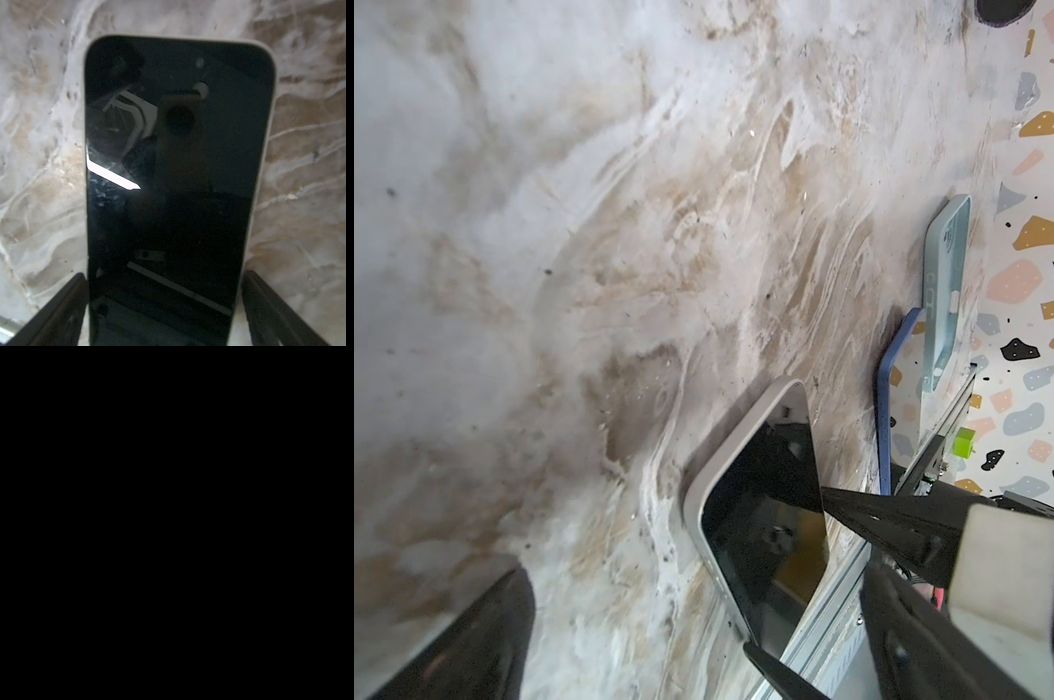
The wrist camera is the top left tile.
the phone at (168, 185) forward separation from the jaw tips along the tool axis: 14 millimeters
